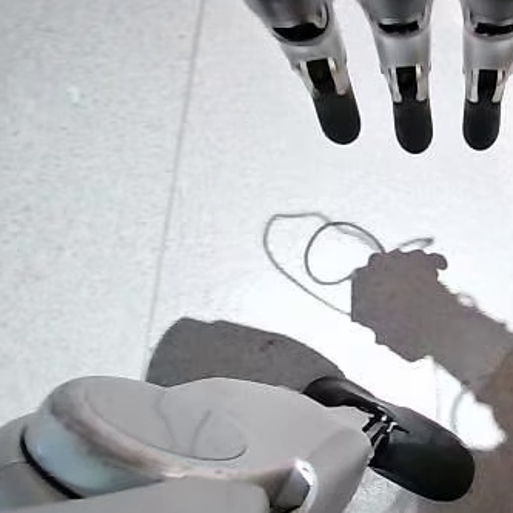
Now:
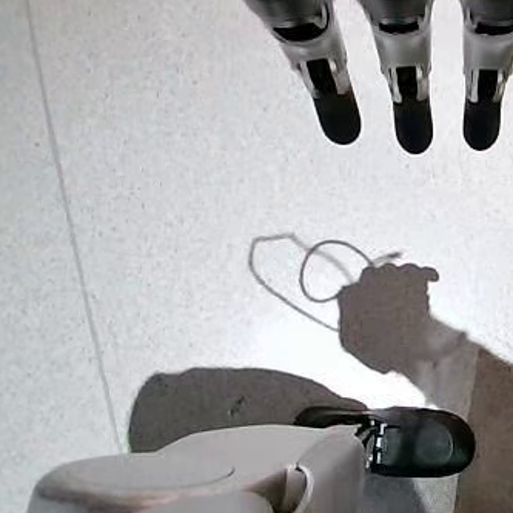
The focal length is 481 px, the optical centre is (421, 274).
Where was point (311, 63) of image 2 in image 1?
on the gripper
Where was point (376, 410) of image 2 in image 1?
[387, 403]
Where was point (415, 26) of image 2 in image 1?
on the gripper
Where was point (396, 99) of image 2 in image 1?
on the gripper
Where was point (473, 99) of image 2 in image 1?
on the gripper
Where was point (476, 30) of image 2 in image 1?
on the gripper
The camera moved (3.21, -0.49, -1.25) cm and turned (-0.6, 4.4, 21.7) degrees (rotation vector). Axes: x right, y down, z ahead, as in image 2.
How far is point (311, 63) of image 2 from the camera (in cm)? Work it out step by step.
Same point in image 1: it moves with the camera, so can't triangulate
Estimated depth: about 13.4 cm
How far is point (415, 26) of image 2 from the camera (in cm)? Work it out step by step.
Same point in image 1: it moves with the camera, so can't triangulate
Estimated depth: about 14.6 cm
